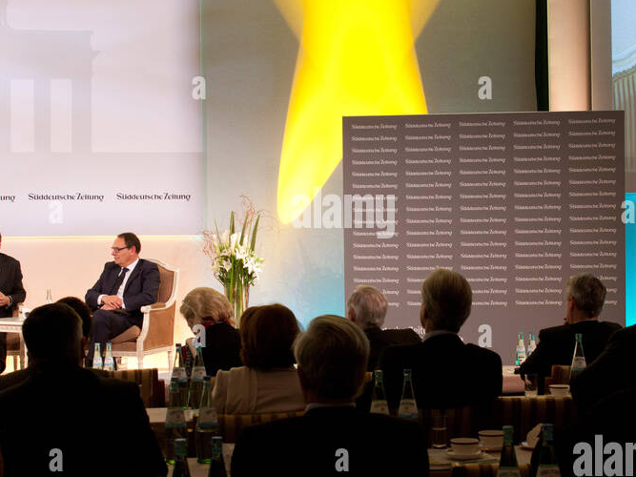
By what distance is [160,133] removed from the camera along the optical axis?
28.2ft

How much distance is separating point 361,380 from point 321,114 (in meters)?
6.36

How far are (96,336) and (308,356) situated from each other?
17.6ft

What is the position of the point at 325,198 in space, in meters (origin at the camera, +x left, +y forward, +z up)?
(-0.07, 8.77, 0.34)

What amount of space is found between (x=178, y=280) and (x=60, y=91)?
73.6 inches

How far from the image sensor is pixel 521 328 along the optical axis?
748 centimetres

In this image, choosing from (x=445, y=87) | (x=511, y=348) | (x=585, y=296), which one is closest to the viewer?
(x=585, y=296)

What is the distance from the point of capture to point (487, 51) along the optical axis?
8.90 metres

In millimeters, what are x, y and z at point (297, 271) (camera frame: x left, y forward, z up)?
(181, 8714, -286)

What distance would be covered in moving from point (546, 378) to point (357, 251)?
3.13 meters

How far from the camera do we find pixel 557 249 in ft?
24.7

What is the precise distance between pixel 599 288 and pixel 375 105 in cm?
453

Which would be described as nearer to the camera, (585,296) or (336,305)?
(585,296)

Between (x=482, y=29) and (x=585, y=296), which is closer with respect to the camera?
(x=585, y=296)

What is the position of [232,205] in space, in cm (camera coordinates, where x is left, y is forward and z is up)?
(74, 868, 28)

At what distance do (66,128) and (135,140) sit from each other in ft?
1.90

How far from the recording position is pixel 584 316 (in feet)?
15.1

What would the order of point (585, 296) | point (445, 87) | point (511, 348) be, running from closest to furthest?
point (585, 296) → point (511, 348) → point (445, 87)

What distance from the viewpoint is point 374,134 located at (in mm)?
7645

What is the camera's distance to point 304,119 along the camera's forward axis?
344 inches

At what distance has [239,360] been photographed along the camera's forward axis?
4637 millimetres

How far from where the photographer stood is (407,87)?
885 centimetres
